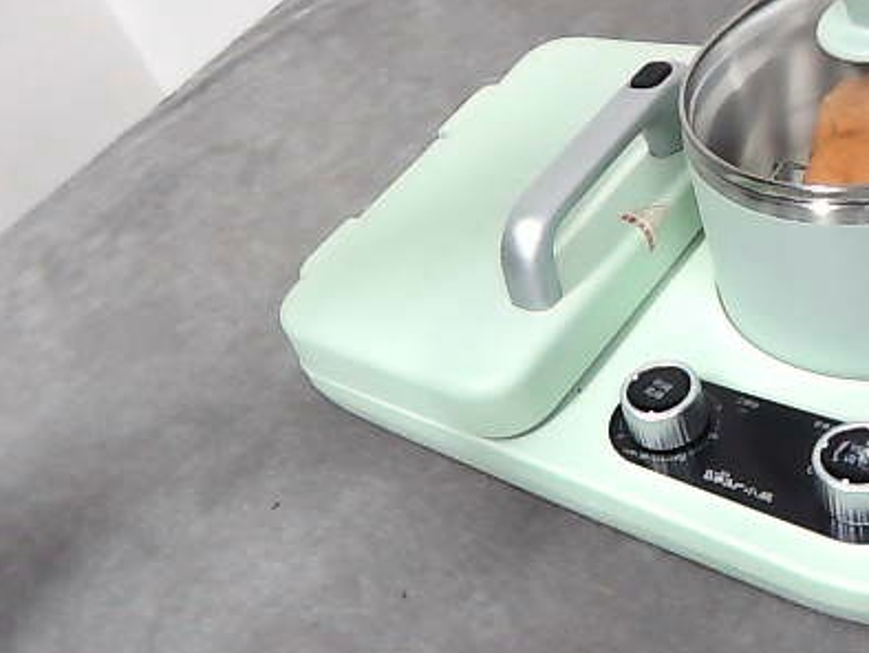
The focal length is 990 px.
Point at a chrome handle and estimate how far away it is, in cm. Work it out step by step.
Position in the image: (642, 104)
Opposite edges: (507, 289), (683, 68)
Size in the image = √((683 - 507)² + (289 - 68)²) = 283 px
Actual size ≈ 13.0 cm
Distance = focal length × actual size / size in the image = 990 × 13.0 / 283 = 45.5 cm
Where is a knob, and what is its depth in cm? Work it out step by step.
Position in the image: (662, 395)
Opposite edges: (650, 367), (678, 446)
Size in the image = √((678 - 650)² + (446 - 367)²) = 84 px
Actual size ≈ 3.5 cm
Distance = focal length × actual size / size in the image = 990 × 3.5 / 84 = 41.2 cm
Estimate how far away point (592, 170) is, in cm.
42.9
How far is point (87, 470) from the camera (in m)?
0.611
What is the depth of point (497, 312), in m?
0.441
